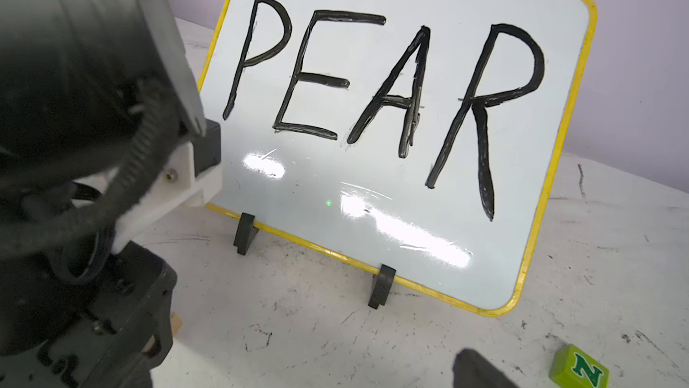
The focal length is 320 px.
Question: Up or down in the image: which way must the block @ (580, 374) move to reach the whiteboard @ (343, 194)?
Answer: Up.

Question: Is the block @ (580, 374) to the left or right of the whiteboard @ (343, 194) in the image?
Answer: Right.

